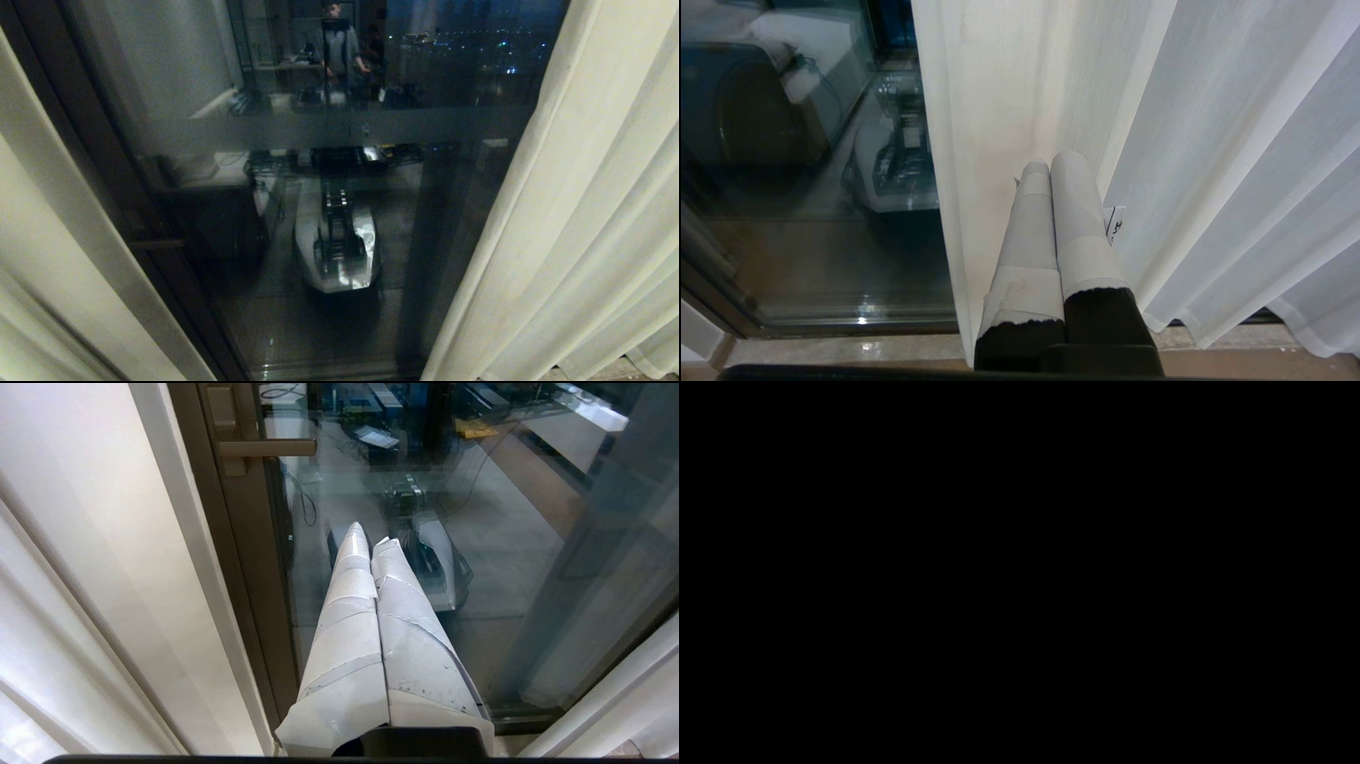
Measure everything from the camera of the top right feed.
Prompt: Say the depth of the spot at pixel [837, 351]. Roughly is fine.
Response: 98 cm

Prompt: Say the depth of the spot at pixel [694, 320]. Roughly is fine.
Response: 89 cm

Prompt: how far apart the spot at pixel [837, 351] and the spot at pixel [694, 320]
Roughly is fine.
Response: 36 cm

